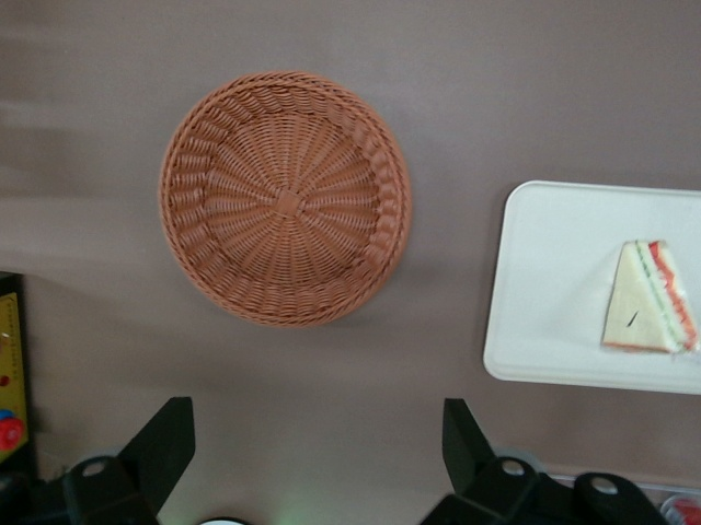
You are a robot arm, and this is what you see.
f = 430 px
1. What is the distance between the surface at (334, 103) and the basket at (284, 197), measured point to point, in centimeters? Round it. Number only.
13
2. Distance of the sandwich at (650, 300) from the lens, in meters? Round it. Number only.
0.53
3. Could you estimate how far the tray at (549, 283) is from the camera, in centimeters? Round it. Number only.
55
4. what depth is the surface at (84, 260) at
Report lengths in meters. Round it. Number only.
0.57
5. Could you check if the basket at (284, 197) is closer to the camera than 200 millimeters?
No.
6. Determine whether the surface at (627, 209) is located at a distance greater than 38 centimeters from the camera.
Yes.
